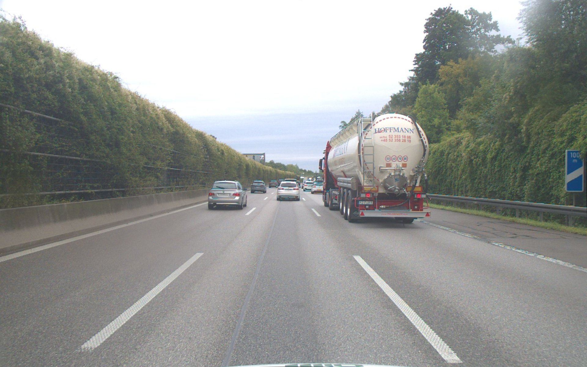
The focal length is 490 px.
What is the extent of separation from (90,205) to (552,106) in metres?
18.4

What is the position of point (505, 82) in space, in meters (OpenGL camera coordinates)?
(10.33, 4.65, -24.61)

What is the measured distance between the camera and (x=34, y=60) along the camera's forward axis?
41.1 feet

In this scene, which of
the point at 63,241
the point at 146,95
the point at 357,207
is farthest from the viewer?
the point at 146,95

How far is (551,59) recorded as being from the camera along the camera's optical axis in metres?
21.3

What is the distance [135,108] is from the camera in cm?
2022

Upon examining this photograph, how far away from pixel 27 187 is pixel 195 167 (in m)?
23.3

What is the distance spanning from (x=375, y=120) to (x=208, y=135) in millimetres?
27566

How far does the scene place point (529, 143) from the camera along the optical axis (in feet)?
75.4

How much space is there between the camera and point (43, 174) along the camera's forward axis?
13338 mm

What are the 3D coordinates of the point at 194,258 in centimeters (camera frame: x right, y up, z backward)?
(-202, -144, -960)

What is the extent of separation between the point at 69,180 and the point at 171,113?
13.5 metres

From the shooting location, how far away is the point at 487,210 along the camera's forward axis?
78.9 ft

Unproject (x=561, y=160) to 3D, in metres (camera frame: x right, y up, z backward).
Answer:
(10.91, 0.78, -20.49)

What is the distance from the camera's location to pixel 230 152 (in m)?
54.1

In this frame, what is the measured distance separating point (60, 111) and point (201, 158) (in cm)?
2338

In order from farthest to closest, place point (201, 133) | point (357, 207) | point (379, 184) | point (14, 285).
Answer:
point (201, 133), point (357, 207), point (379, 184), point (14, 285)

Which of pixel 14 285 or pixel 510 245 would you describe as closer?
pixel 14 285

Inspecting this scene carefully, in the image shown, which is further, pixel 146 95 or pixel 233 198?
pixel 233 198

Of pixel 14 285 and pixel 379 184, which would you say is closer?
pixel 14 285

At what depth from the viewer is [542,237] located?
541 inches

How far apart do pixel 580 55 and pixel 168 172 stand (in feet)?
70.1

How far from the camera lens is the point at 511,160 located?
2508cm
